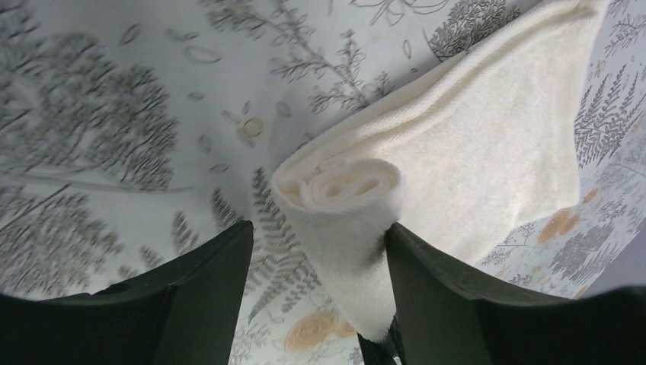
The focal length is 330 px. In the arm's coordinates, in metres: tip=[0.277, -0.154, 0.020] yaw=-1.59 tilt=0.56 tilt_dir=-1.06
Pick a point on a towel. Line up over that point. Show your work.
Towel: pixel (449, 161)
Where the gripper would land: (318, 228)
Error right in the image ≈ 0.088 m
Error up in the image ≈ 0.007 m
Image right, in the arm's axes = (cos(yaw), sin(yaw)) = (cos(-1.59), sin(-1.59)) = (-0.019, -1.000)
Image up, in the arm's axes = (-sin(yaw), cos(yaw)) = (1.000, -0.019)
Move = error right × image right + error up × image up = 0.088 × (-0.019, -1.000) + 0.007 × (1.000, -0.019) = (0.005, -0.088) m
Goal = tip + move = (0.277, -0.154) + (0.005, -0.088) = (0.282, -0.242) m
Length of the move = √(0.005² + (-0.088)²) = 0.088 m
Lined up before the move (within 0.02 m)? 0.088 ≥ 0.02, so no
